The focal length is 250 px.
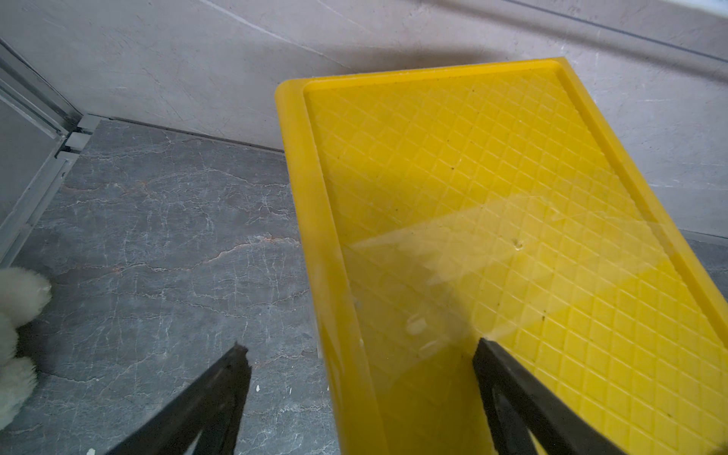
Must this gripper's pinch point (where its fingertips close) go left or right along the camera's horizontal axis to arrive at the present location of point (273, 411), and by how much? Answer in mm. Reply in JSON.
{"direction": "left", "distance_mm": 90}

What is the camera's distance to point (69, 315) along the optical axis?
25.8cm

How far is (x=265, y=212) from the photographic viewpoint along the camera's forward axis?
1.066ft

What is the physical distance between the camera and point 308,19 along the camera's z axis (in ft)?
0.705

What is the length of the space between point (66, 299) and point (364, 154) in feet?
1.171

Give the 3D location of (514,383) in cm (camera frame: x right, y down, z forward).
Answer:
(4.5, 4.6, 7.6)

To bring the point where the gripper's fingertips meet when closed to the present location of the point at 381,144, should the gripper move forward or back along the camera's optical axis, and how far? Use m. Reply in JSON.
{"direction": "forward", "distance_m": 0.023}

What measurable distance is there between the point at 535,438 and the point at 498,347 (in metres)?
0.024

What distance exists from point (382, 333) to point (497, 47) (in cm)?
23.7

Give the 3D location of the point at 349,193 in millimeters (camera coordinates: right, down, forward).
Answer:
(-6, -10, 108)

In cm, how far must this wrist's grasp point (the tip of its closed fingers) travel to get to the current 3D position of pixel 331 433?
22.6

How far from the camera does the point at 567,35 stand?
0.653ft

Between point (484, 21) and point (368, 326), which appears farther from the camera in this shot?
point (484, 21)

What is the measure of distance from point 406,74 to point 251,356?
286 millimetres

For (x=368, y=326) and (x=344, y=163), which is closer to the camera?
(x=368, y=326)

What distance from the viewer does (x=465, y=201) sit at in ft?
0.378

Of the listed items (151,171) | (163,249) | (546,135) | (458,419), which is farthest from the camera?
(151,171)

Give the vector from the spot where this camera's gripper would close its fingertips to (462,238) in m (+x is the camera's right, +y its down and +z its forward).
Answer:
(0.042, -0.042, 0.013)

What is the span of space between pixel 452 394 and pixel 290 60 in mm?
274

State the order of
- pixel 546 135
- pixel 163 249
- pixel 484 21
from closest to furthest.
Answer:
pixel 546 135
pixel 484 21
pixel 163 249

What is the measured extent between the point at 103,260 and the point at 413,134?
1.168 feet

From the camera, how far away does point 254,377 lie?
26.4 centimetres

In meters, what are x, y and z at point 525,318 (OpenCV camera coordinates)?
(0.064, 0.037, 0.101)

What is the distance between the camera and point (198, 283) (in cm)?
28.6

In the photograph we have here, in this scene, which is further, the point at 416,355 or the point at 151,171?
the point at 151,171

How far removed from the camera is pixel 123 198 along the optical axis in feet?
0.998

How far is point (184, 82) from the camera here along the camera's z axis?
28.3cm
